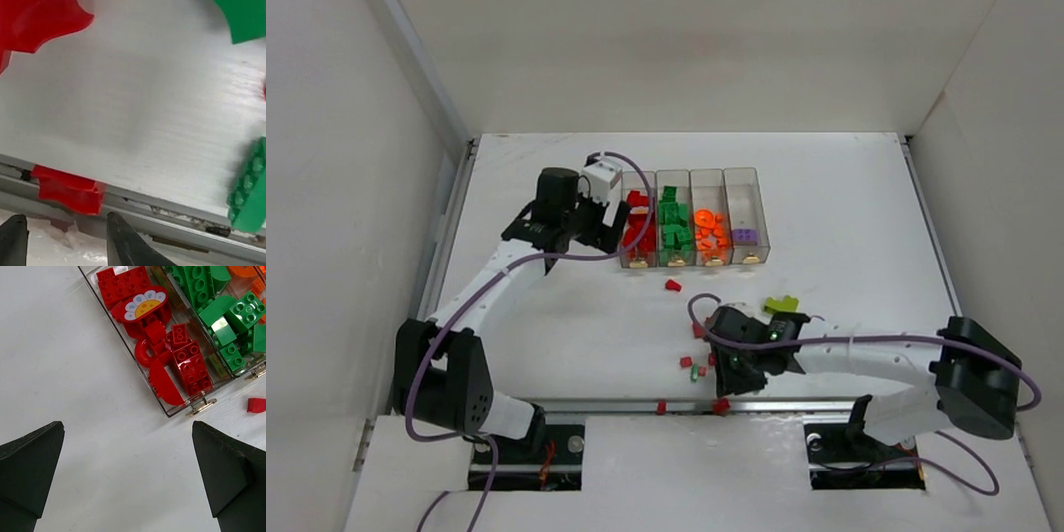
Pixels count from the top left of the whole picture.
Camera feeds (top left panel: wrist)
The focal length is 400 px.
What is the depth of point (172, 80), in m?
0.132
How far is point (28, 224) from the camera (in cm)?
19.1
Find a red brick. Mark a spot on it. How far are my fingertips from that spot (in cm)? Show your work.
Where the fingertips would meet: pixel (66, 221), depth ~ 14.9 cm
Red brick: pixel (69, 189), depth ~ 17.6 cm
Forward = object depth - fingertip depth = 17.6 - 14.9 = 2.7 cm
Right of the fingertips ~ 0.0 cm
Down from the fingertips ~ -1.1 cm
Straight-line distance = sqrt(forward**2 + right**2 + down**2) = sqrt(2.7**2 + 0.0**2 + (-1.1)**2) = 2.9 cm
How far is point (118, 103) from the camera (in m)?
0.142
